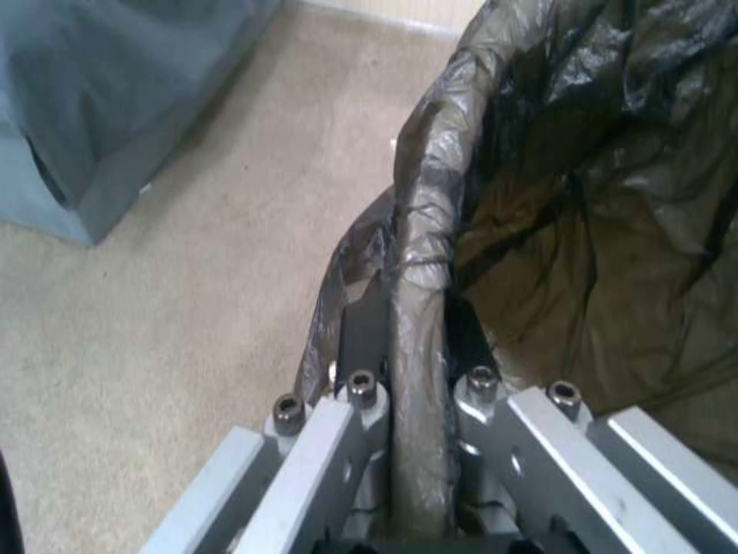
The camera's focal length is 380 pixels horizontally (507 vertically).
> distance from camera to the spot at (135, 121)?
55.2 cm
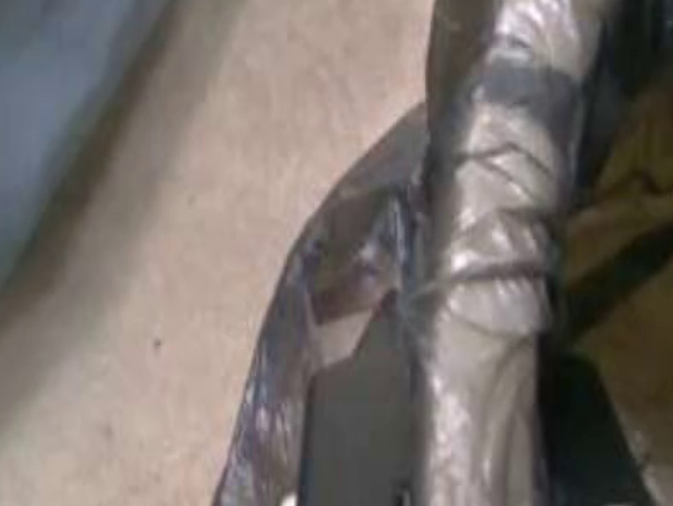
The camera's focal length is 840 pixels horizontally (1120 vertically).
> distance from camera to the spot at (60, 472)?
63.2 cm
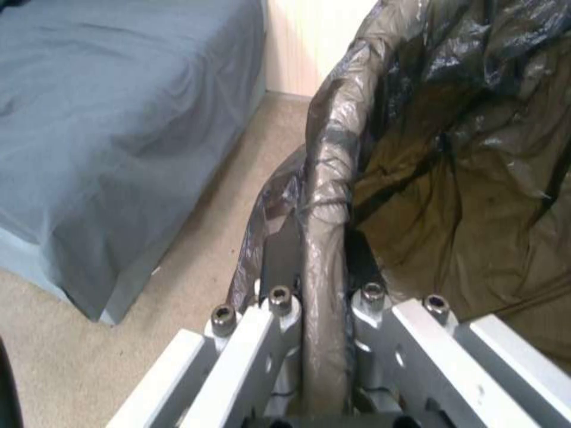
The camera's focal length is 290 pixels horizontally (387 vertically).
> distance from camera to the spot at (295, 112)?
100.4 cm
